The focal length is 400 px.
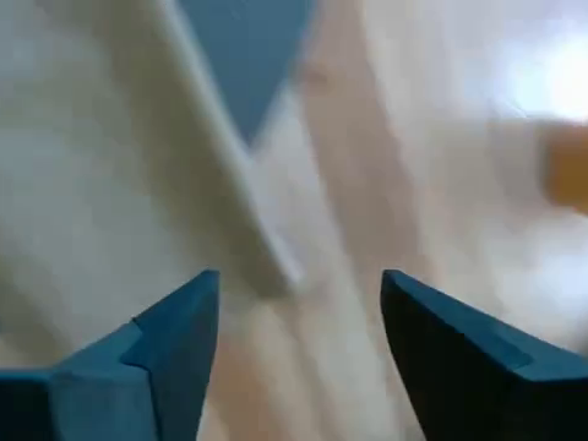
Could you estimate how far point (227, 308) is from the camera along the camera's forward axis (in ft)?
0.58

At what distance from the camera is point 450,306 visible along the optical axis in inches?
3.30

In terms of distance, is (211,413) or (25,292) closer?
(25,292)

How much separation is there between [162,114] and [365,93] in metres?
0.09

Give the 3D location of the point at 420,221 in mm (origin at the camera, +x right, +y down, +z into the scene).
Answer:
(65, 0, 210)

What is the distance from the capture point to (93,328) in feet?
0.52

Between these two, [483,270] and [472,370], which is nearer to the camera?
[472,370]

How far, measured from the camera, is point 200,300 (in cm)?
8.1

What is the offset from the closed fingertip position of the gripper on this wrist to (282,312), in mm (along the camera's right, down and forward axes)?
(-9, 25, 79)

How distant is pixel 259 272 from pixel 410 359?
10.1 cm

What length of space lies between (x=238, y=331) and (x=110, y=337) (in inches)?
4.76

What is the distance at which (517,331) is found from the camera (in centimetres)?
7.4

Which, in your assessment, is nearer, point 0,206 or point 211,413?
point 0,206

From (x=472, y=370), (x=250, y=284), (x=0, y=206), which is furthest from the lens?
(x=250, y=284)

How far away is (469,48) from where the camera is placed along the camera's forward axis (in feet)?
0.67

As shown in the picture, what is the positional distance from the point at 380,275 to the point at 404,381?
0.11 metres

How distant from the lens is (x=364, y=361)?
210 mm

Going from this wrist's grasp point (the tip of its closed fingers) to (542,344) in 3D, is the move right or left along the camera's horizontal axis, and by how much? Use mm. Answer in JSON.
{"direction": "right", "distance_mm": 38}

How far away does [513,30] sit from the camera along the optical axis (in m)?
0.21

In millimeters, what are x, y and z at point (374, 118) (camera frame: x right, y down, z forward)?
(38, -48, 191)

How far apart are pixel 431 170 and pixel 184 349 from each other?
0.562ft

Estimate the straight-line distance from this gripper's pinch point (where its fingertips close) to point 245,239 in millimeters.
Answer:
72

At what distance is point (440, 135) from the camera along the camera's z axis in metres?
0.21

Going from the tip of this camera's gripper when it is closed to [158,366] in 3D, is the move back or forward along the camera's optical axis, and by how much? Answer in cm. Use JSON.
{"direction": "back", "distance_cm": 5.2}

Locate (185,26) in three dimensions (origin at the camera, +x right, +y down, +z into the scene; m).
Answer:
(-0.043, -0.077, 0.154)

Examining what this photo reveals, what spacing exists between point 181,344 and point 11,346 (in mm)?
124

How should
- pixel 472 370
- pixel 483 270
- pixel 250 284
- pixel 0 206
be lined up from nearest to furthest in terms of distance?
pixel 472 370 < pixel 0 206 < pixel 250 284 < pixel 483 270
